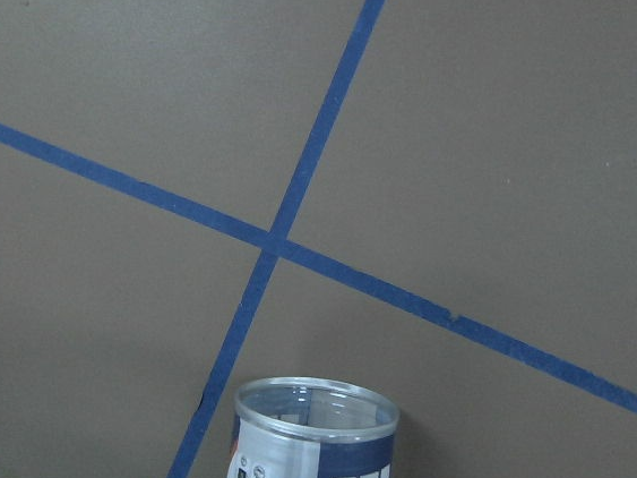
Pixel 446,372 — depth (inches)? Reply in plain English.
The depth of pixel 446,372 is 10.9 inches.
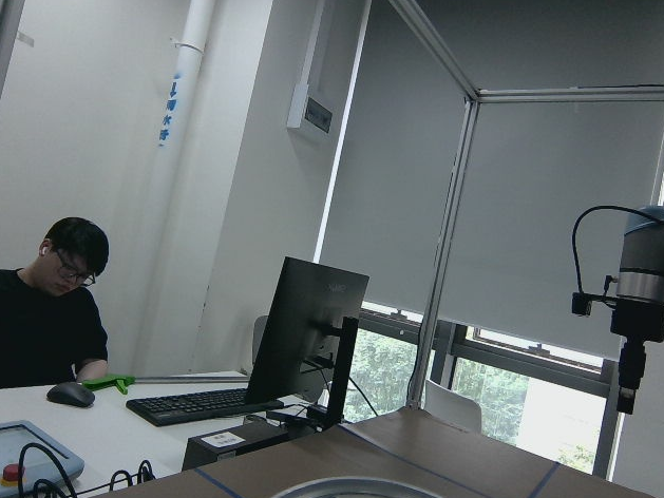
Pixel 122,314 — depth (inches)? Reply in plain English.
The depth of pixel 122,314 is 99.6 inches.
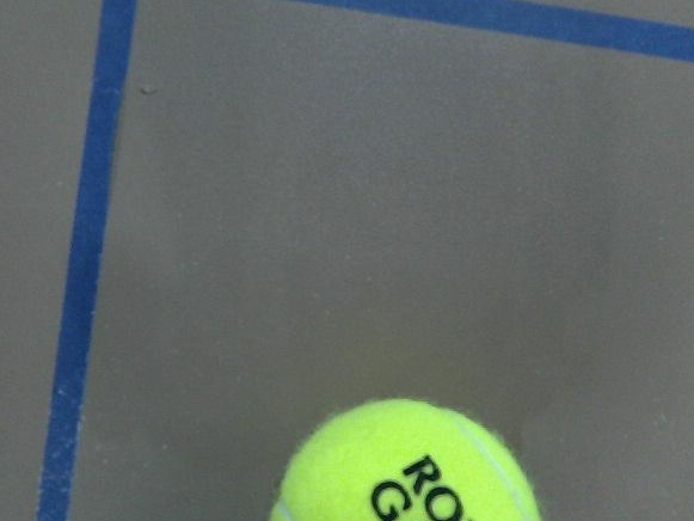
Pixel 486,251 — depth (inches)? Reply in plain English.
The depth of pixel 486,251 is 6.8 inches.
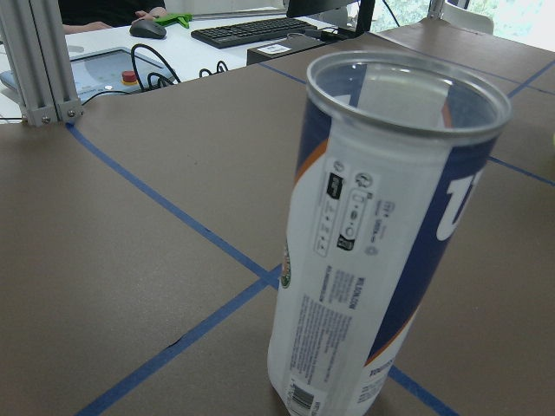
Pixel 56,341 — depth (inches)? Reply in plain English.
The depth of pixel 56,341 is 11.2 inches.
